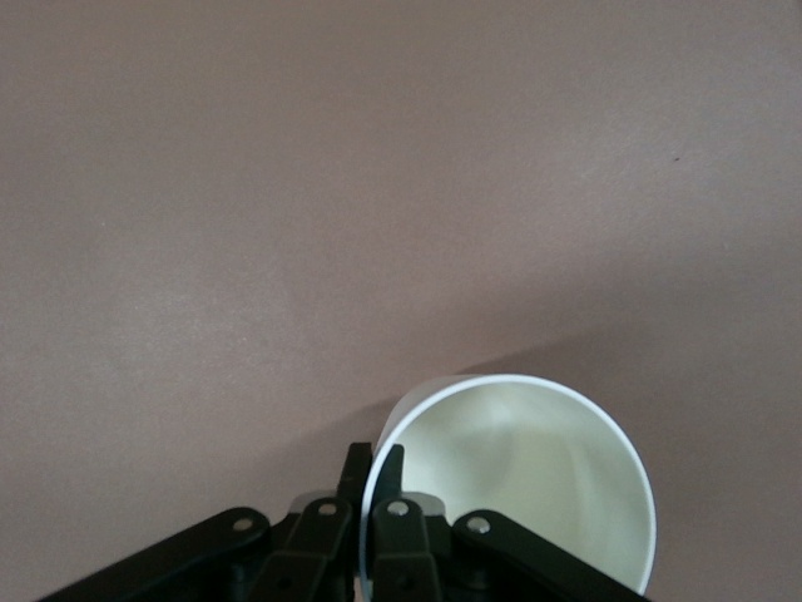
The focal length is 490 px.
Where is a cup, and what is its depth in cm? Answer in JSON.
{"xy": [516, 445], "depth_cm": 20.0}
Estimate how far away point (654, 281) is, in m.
0.24
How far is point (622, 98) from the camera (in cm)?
23.9
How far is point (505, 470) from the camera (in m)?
0.20
